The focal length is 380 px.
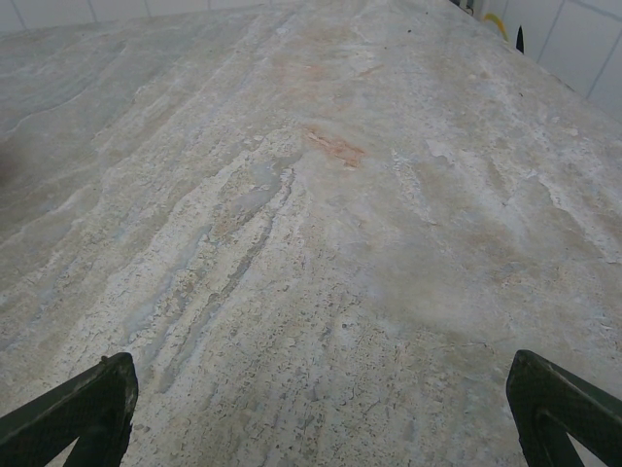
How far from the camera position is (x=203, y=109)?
0.890ft

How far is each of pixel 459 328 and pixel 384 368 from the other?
3.5cm

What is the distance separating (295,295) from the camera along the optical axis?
0.161 m

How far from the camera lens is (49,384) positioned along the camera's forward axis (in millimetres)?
137

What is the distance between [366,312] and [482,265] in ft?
0.190

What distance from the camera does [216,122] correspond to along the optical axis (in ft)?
0.845

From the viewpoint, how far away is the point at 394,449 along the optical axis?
0.393ft

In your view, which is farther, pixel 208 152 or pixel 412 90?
pixel 412 90

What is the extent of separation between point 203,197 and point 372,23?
28.2 cm

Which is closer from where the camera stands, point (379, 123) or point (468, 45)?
point (379, 123)

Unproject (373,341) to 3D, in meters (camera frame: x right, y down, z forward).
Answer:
(0.023, 0.041, 0.145)

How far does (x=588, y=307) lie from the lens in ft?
0.496

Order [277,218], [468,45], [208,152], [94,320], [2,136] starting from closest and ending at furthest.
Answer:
[94,320] < [277,218] < [208,152] < [2,136] < [468,45]

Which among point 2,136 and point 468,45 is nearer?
point 2,136

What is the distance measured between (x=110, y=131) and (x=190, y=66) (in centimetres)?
10.6

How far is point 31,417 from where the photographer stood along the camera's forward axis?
6.4 cm

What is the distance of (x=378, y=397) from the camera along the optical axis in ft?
0.429

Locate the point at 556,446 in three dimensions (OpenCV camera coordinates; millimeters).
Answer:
(51, 45, 79)

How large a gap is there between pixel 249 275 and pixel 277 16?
1.138 ft

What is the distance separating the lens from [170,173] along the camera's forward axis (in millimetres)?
220

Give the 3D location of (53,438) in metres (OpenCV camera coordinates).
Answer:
(-0.046, 0.036, 0.067)

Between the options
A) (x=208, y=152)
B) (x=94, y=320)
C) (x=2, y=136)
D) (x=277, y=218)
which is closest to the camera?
(x=94, y=320)

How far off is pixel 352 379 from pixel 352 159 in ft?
0.429
